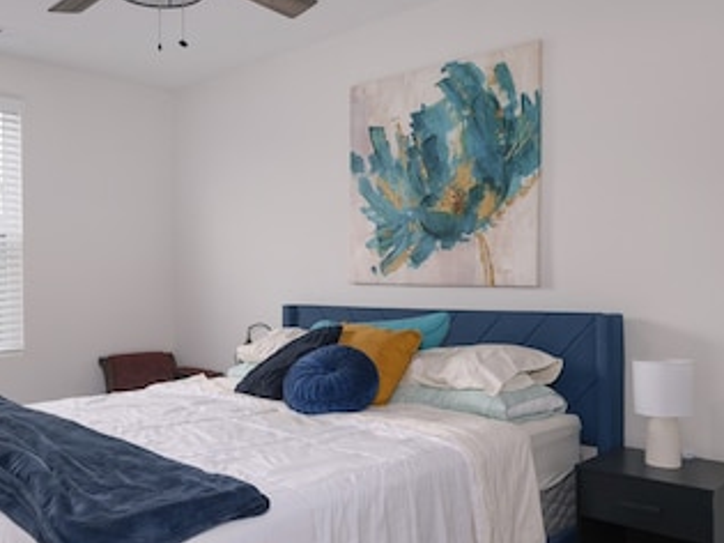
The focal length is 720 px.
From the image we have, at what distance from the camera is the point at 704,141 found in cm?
311

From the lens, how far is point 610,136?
11.0 ft

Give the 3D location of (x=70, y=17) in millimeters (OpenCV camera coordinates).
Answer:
(-1595, -1385, 3759)

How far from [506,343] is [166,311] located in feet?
9.29

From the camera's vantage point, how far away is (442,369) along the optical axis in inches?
124

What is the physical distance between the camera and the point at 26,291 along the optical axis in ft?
14.5

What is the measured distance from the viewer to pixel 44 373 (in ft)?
14.8

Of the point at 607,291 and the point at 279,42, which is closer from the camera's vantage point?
the point at 607,291

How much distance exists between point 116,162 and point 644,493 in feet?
12.8

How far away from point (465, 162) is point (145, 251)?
8.49ft

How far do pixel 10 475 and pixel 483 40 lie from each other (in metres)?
2.97

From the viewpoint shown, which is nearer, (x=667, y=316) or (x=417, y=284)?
(x=667, y=316)

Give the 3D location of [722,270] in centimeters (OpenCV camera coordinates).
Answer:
(139, 0, 306)

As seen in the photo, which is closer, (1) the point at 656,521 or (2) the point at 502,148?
(1) the point at 656,521

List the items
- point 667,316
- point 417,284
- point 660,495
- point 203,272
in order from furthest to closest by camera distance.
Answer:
point 203,272
point 417,284
point 667,316
point 660,495

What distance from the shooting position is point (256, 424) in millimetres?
2702

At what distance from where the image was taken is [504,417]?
2901mm

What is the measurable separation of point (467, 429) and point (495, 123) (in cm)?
165

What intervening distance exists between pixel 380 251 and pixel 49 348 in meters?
2.32

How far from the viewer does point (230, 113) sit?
4.97 meters

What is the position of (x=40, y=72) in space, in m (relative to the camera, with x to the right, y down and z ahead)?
(-2.14, -1.32, 4.54)

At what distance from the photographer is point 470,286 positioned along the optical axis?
373cm

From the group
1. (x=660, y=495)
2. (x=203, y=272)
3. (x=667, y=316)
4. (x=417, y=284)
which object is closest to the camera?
(x=660, y=495)
